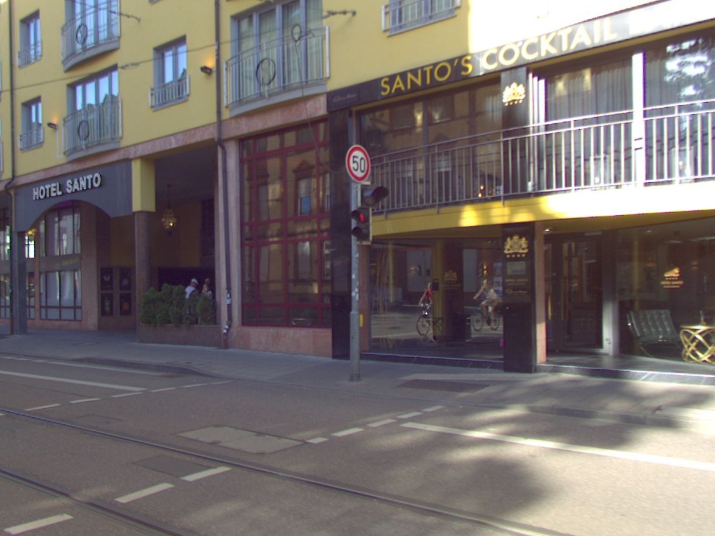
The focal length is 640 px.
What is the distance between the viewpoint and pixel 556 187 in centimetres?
1106

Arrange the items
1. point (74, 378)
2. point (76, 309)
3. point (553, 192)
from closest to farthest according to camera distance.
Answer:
point (553, 192) < point (74, 378) < point (76, 309)

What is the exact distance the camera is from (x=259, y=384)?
10.6 meters

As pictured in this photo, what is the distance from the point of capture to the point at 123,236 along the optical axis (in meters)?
23.7

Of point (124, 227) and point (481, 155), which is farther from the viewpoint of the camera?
point (124, 227)

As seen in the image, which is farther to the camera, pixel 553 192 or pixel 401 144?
pixel 401 144

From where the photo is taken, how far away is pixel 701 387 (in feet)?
30.5

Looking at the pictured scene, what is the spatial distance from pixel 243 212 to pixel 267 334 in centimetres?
291

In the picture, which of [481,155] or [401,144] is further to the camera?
[401,144]

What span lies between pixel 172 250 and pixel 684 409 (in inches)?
835

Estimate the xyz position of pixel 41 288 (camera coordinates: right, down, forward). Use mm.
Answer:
(-12897, 797, 24817)

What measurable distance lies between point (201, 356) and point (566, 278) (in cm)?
748

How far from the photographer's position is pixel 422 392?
31.7ft

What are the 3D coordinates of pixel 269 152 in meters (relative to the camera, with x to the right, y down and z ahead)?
(-2.00, -2.52, 14.43)

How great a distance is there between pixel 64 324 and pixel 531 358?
755 inches

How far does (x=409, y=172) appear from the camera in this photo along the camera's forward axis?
12.7 metres

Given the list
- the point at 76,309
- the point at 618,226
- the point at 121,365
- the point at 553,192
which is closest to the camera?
the point at 553,192

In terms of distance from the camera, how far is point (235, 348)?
48.2 ft

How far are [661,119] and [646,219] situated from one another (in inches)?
73.2

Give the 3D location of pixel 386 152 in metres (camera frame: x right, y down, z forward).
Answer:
(0.53, -2.21, 12.93)

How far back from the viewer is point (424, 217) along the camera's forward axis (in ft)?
38.0

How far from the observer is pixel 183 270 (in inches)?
1131

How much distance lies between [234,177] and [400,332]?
204 inches
